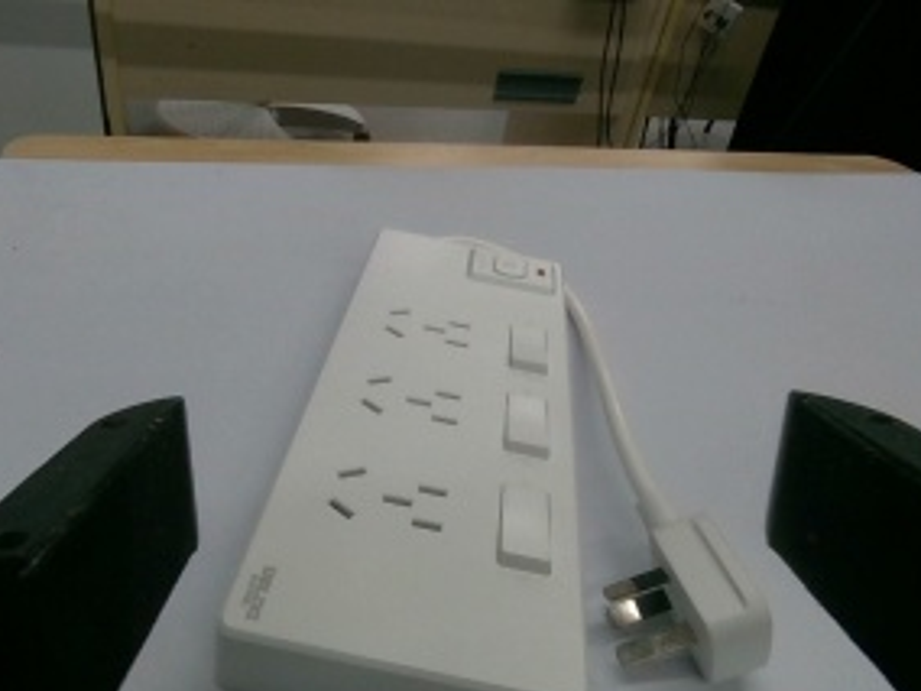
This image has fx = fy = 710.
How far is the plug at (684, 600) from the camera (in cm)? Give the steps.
Actual size ≈ 3.8 cm
Opposite edges: (667, 527), (703, 675)
Size in pixels = √((703 − 667)² + (675 − 527)²) = 152 px
Depth = focal length × actual size / size in pixels = 710 × 3.8 / 152 = 17.8 cm
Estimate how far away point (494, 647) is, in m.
0.165
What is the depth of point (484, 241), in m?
0.387
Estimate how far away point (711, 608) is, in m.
0.175
